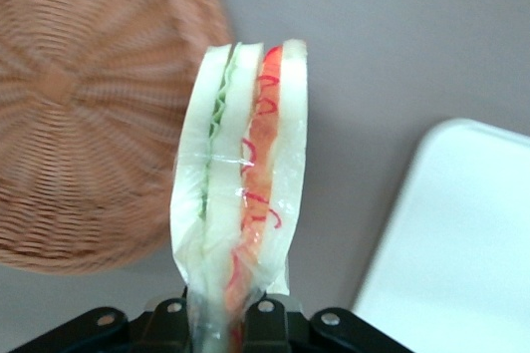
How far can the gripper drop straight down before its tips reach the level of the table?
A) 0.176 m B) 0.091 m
A) 0.176 m
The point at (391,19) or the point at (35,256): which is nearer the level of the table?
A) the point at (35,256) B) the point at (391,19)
B) the point at (391,19)
